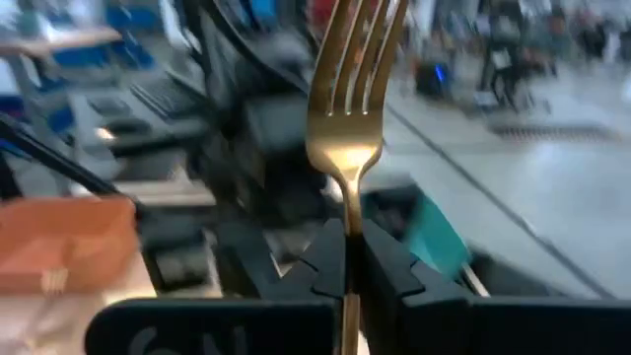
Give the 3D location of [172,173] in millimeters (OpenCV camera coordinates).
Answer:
(-362, -14, 770)

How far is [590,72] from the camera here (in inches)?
170.83

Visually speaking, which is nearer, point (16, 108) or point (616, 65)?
point (16, 108)

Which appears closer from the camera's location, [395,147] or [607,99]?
[395,147]

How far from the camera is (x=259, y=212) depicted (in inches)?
8.51

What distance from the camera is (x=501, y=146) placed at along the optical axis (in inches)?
134.30

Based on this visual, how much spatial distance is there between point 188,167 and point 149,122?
0.261 meters

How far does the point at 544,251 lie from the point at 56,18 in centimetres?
374.5

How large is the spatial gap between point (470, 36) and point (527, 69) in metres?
0.892

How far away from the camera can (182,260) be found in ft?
0.642

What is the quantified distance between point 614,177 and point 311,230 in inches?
143.11

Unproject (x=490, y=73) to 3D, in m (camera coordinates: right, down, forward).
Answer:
(2.322, -1.453, 4.390)

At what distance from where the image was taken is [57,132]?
1.999 metres

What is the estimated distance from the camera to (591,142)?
356.8cm

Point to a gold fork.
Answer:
[356, 89]

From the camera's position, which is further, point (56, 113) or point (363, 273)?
point (56, 113)

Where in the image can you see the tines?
(371, 57)

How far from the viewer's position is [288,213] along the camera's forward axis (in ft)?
0.698

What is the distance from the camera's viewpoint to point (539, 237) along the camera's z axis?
2.016 meters
